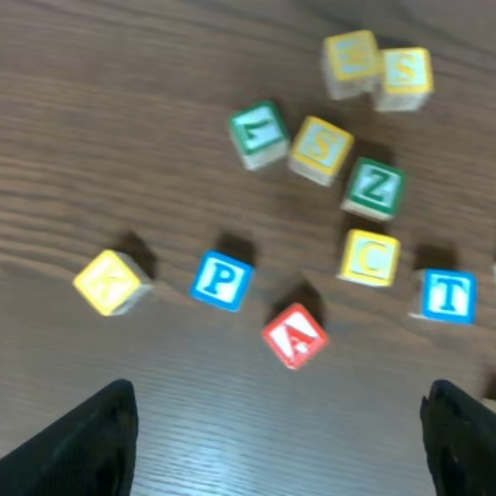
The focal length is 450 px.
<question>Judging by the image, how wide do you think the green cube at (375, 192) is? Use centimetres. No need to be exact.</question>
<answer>3 cm</answer>
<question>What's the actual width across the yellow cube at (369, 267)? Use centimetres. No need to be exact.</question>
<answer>3 cm</answer>
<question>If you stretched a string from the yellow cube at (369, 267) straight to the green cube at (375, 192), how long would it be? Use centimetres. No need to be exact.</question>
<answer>5 cm</answer>
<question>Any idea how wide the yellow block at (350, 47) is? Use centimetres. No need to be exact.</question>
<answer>3 cm</answer>
